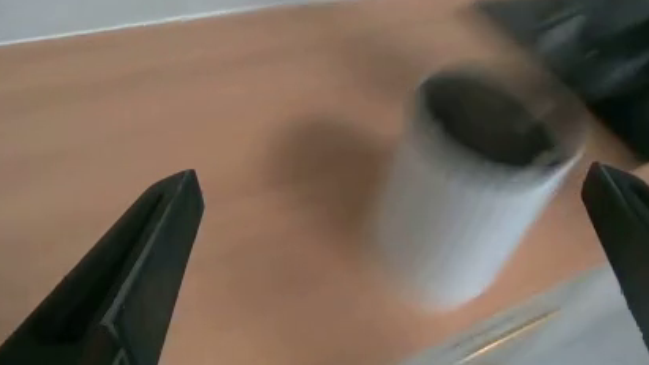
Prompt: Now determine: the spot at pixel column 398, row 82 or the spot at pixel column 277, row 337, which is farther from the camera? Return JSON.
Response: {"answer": "spot at pixel column 398, row 82"}

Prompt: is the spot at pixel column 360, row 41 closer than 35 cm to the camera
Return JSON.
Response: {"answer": false}

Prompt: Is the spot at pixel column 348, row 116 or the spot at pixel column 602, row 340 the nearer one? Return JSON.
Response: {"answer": "spot at pixel column 348, row 116"}

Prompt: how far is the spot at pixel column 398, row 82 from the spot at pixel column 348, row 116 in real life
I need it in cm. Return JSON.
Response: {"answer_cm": 11.2}

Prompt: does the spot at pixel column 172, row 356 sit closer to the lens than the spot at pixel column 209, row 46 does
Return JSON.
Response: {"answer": true}

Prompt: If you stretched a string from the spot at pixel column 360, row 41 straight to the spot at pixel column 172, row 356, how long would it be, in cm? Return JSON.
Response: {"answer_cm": 55.0}

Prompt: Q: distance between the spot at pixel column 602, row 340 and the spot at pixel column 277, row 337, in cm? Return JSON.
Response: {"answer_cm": 127.6}

